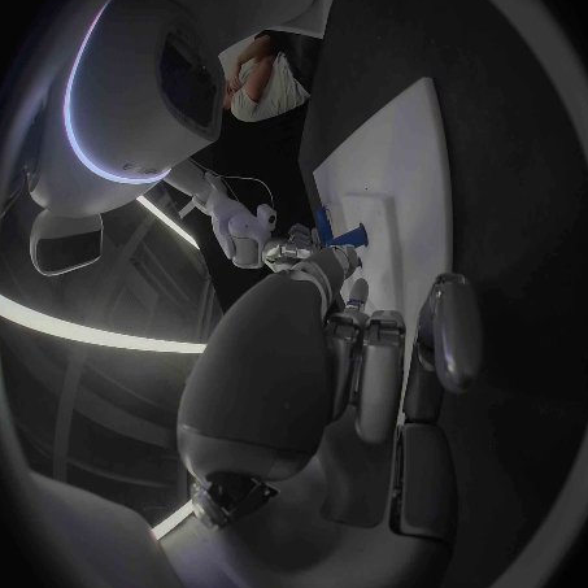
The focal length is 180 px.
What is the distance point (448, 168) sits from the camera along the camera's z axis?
0.155 feet

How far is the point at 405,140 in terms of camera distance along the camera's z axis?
6.2 centimetres

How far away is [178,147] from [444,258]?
0.967 ft

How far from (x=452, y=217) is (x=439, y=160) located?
0.021 m

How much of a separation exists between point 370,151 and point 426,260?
70mm

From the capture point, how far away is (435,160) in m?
0.049

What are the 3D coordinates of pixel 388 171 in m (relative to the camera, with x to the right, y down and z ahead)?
(0.055, -0.058, 0.087)

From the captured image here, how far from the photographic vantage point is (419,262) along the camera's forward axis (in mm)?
83

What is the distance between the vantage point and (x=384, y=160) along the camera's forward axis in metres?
0.086

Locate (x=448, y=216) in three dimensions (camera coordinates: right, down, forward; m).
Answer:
(0.065, -0.027, 0.055)

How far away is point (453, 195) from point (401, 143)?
0.033m

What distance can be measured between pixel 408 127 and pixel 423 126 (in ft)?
0.036

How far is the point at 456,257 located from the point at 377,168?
0.226ft

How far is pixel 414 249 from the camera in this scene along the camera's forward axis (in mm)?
85

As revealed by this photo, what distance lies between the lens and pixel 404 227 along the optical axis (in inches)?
3.54

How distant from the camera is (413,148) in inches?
2.33

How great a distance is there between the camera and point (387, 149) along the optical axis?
0.262ft

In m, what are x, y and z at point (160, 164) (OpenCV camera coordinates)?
(-0.201, -0.154, 0.195)
